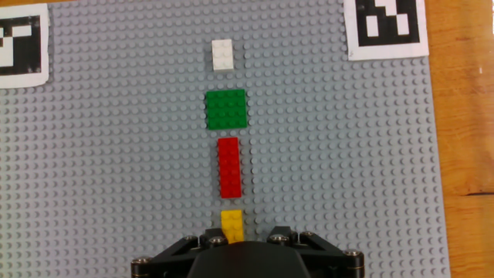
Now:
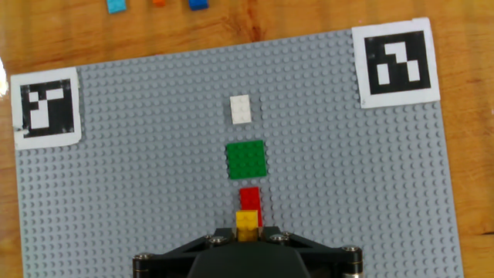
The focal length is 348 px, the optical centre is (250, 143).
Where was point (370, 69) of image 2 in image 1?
[359, 21]
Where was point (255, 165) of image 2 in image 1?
[235, 115]
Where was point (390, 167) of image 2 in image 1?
[375, 122]
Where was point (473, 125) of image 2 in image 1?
[461, 83]
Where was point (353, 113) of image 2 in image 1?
[340, 65]
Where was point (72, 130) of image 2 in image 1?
[38, 71]
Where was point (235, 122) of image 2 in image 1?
[215, 68]
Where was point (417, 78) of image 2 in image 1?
[407, 32]
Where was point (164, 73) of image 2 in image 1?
[142, 14]
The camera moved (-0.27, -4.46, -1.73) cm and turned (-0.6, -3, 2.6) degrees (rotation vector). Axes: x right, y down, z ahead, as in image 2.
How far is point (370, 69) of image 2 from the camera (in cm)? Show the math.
Same point in image 1: (359, 21)
Lens distortion: small
With the camera's turn undone = (359, 21) rotated by (0.6, 3, -2.6) degrees = (374, 9)
Parallax in y = 9 - 69 = -60 px
Pixels from centre = 9 - 143 = -134 px
Depth = (focal length * move down - pixels from centre * move ahead) / parallax = (348 * (-4.46) - (-134) * (-1.73)) / (-60) = (-1552.08 - 231.82) / (-60) = -1783.9 / (-60) = 29.7 cm
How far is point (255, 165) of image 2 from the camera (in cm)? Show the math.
Same point in image 1: (235, 115)
Lens distortion: small
With the camera's turn undone = (235, 115) rotated by (0.6, 3, -2.6) degrees = (252, 112)
Parallax in y = 112 - 165 = -53 px
Pixels from centre = 112 - 143 = -31 px
Depth = (focal length * move down - pixels from centre * move ahead) / parallax = (348 * (-4.46) - (-31) * (-1.73)) / (-53) = (-1552.08 - 53.63) / (-53) = -1605.71 / (-53) = 30.3 cm
